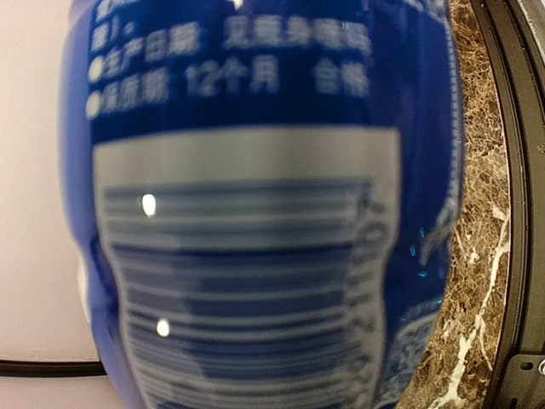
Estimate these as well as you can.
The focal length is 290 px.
Question: What depth does the camera see the point at (473, 338) at?
Answer: Approx. 17.3 cm

Question: Find the difference in distance from the camera, the point at (69, 302) versus the point at (510, 213).
Answer: Approx. 36.8 cm

Question: Estimate the distance that separates the point at (47, 258) and the point at (510, 213).
Answer: Approx. 76.3 cm

Question: How do the point at (47, 258) and the point at (431, 373) compare, which is closer to the camera?
Answer: The point at (431, 373)

Question: I need to know if the point at (54, 236) is closer than 100 cm to the camera.
Answer: Yes

Question: What's the z-distance of the point at (48, 373) from the camera?
Answer: Approx. 45.6 cm

Question: Find the real distance, not the image one, between the point at (48, 373) and the point at (473, 338).
Answer: Approx. 76.5 cm

